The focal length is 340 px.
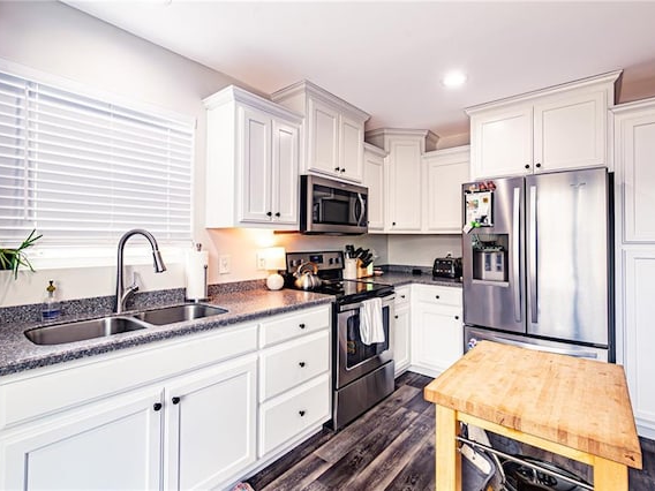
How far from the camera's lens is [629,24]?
1723 mm

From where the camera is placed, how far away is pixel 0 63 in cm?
152

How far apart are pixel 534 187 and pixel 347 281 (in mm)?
1631

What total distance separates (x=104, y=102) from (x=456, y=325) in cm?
291

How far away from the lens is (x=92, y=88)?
1.78 m

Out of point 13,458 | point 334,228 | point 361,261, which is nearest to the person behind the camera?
point 13,458

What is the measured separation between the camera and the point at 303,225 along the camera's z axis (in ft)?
8.26

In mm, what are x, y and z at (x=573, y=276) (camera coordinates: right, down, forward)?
(1634, 203, 2177)

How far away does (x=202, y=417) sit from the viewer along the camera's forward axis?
155cm

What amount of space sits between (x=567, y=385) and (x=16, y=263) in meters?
2.25

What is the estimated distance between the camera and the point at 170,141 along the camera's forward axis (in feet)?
6.94

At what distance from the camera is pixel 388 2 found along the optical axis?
1.62 metres

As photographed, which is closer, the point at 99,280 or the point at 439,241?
the point at 99,280

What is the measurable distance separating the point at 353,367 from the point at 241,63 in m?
2.18

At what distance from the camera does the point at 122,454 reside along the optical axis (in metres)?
1.31

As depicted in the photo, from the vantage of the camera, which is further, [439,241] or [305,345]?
[439,241]

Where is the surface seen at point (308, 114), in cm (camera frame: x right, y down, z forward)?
(-14, -97, 250)

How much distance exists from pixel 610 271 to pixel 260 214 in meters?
2.34

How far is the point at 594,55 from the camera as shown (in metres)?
2.01

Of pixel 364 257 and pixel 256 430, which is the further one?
pixel 364 257

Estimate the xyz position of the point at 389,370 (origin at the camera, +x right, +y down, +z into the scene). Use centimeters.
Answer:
(51, 102, 273)

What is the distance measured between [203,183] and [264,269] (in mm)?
771

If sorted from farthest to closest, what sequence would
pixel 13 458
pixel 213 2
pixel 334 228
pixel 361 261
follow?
pixel 361 261 > pixel 334 228 > pixel 213 2 > pixel 13 458
